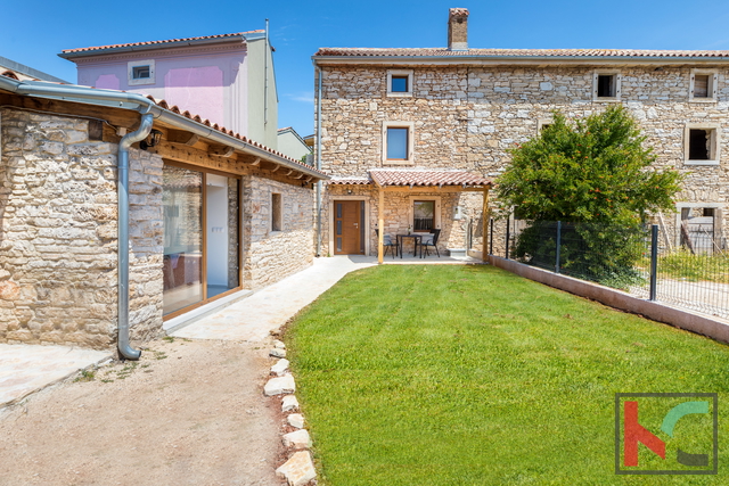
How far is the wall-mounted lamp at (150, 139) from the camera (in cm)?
438.3
